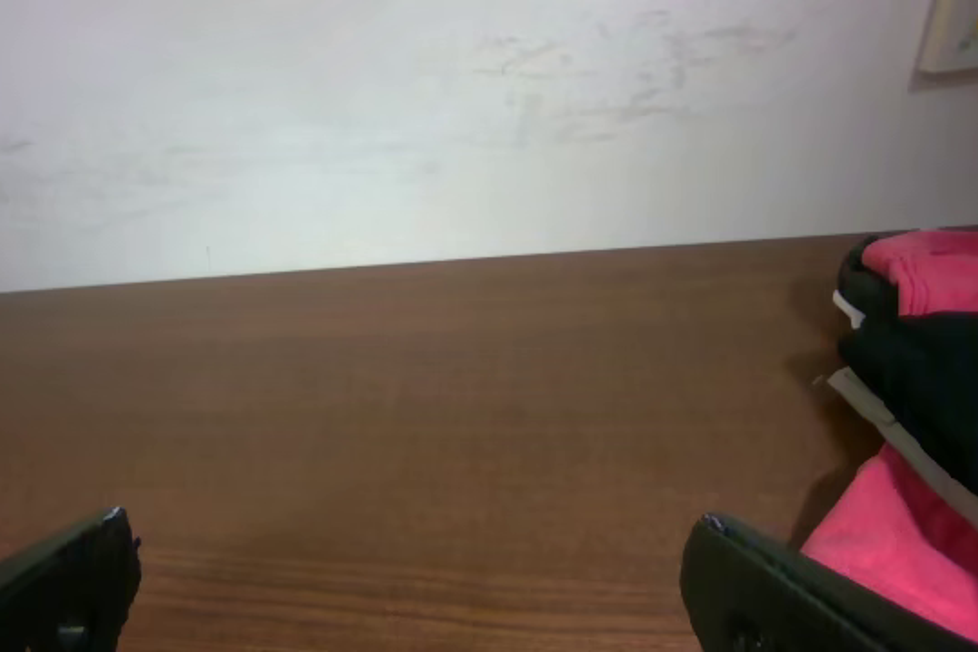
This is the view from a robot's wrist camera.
remaining TCP advance to the black fabric at (868,288)? Give it in millimetres. Format: JSON
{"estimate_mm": 294}

Identify whether the black fabric at (868,288) is left or right of the gripper in the image. Format: JSON
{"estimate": "right"}

